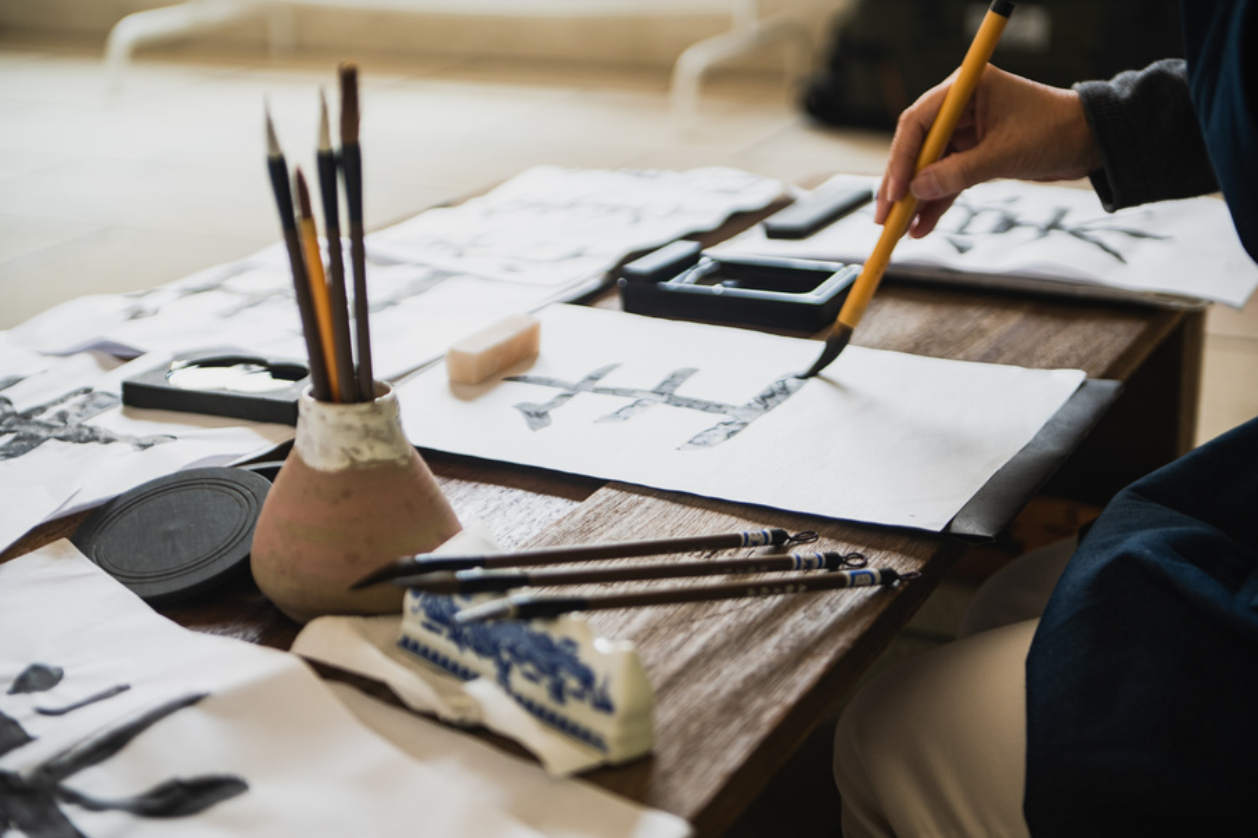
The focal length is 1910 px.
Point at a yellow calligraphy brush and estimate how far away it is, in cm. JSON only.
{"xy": [316, 283], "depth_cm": 91.9}
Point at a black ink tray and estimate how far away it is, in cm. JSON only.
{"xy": [736, 287], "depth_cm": 143.4}
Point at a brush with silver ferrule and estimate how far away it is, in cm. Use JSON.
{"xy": [617, 572], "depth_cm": 89.9}
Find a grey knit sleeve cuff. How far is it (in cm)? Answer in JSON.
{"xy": [1146, 137], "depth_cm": 129.6}
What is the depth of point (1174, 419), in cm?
161.8
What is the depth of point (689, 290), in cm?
139.2
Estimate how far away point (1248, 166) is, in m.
0.983
